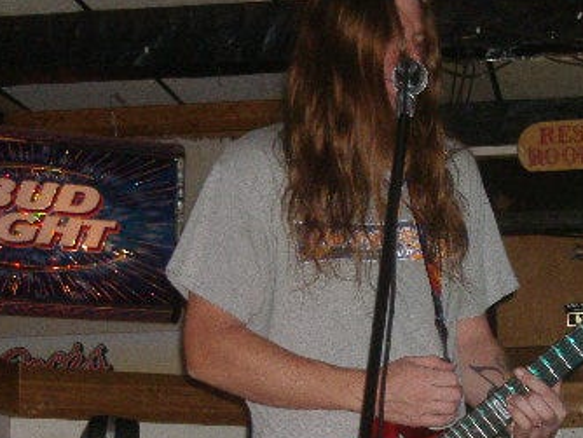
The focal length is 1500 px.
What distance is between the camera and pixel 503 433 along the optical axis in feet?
7.80

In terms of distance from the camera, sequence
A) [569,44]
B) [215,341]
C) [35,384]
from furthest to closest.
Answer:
[569,44] → [35,384] → [215,341]

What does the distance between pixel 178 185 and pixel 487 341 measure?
17.7 feet

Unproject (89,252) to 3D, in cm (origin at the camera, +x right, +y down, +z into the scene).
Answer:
(-102, 17, 760)

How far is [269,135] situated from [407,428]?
1.78ft

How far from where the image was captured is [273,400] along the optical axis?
224 centimetres

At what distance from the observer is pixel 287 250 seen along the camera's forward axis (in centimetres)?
233

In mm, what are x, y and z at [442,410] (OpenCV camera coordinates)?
(215, 274, 2123)

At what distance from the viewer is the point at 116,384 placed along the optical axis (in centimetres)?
542

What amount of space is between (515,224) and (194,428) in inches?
167

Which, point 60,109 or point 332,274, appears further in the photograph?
point 60,109

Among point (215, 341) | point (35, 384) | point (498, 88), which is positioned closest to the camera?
point (215, 341)

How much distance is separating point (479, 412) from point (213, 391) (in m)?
3.37

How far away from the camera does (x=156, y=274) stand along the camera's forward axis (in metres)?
7.68

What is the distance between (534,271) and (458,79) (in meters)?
3.19

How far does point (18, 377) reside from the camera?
526cm

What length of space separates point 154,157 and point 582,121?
7.44ft

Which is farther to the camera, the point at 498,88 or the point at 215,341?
the point at 498,88

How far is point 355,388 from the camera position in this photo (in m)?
2.16

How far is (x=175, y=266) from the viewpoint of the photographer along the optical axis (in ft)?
7.62

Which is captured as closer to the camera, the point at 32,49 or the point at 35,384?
the point at 35,384

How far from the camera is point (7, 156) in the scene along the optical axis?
24.8ft

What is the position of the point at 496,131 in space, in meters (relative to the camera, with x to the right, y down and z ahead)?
(1.16, -0.49, 8.44)
